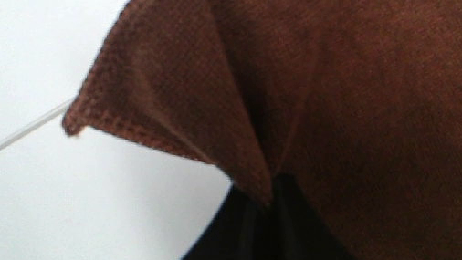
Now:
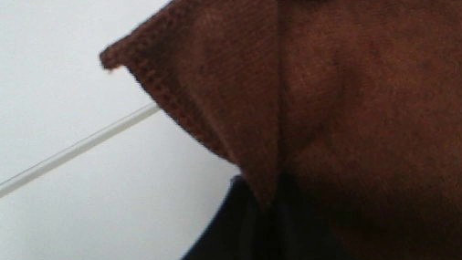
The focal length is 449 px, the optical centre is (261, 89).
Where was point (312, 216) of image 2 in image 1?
on the gripper
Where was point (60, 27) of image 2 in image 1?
out of view
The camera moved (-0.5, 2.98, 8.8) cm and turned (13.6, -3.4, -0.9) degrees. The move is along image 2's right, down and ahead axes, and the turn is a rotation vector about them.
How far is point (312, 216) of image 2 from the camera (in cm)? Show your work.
In image 1: it moves with the camera, so can't triangulate
Depth by eye: about 9.4 cm
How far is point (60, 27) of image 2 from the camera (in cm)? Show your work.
In image 1: out of view, so can't triangulate
Depth by eye: about 23.5 cm
